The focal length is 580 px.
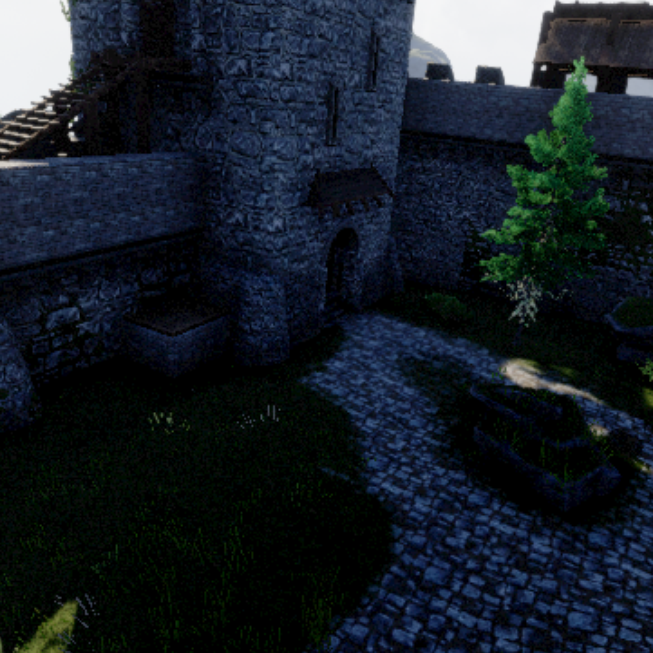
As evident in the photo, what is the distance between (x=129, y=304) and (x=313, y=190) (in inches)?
302

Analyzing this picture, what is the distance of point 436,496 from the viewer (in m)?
14.1

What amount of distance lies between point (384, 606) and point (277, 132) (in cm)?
1445

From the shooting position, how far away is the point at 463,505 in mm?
13786

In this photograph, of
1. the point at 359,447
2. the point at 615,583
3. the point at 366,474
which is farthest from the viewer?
the point at 359,447

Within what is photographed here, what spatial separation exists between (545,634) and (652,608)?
217cm

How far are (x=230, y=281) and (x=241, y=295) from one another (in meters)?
0.83

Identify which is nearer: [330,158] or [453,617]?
[453,617]

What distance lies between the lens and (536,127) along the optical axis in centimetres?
2719

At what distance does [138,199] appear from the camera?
18.7 meters

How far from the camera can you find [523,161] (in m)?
28.4

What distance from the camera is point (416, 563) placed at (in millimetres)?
12101

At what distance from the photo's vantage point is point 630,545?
12.5m

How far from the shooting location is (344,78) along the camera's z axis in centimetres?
2145

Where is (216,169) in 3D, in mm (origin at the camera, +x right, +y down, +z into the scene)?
(-3865, -5558, 20666)

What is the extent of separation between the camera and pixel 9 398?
1577 centimetres

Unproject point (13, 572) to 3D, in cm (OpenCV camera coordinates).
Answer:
(-620, 490, 1183)

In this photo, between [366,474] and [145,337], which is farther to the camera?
[145,337]

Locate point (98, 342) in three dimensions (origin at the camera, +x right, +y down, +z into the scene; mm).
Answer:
(-7497, 545, 19514)

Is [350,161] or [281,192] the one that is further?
[350,161]

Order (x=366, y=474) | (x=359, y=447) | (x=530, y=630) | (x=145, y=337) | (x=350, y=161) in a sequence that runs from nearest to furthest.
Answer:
(x=530, y=630)
(x=366, y=474)
(x=359, y=447)
(x=145, y=337)
(x=350, y=161)

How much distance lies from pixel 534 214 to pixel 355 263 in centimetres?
849

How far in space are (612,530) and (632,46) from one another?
22101 mm
